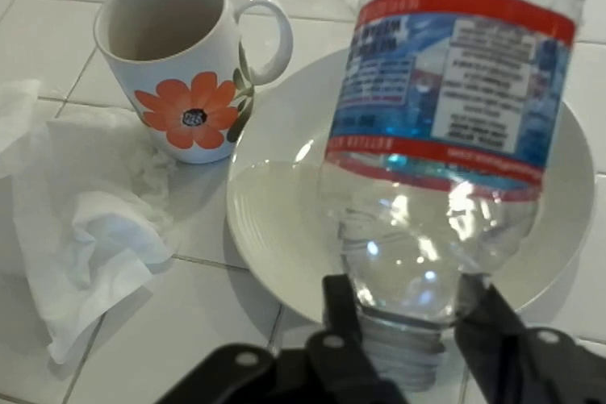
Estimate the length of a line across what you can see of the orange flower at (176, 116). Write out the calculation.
True size ≈ 5.4 cm
Opposite edges: (146, 123), (229, 106)
Size in the image = √((229 − 146)² + (123 − 106)²) = 85 px
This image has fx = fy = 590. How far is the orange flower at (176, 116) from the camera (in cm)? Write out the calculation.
Depth = focal length × true size / size in the image = 590 × 5.4 / 85 = 37.5 cm
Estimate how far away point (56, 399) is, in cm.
34.9
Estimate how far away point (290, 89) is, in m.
0.403
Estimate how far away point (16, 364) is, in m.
0.364
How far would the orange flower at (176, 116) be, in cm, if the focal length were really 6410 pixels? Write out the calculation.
Depth = focal length × true size / size in the image = 6410 × 5.4 / 85 = 407.2 cm
